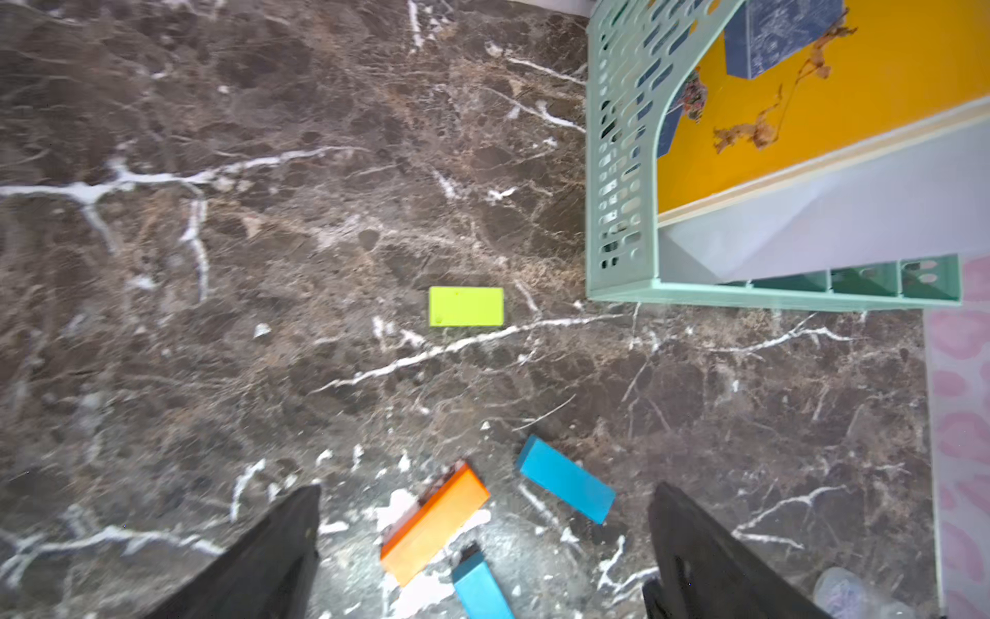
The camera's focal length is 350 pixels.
tcp to the green block near (466, 306) along the approach axis, how far
7.5 inches
Looking at the image, how far left or right of the fingertips is the green block near (466, 306)?
0.6 inches left
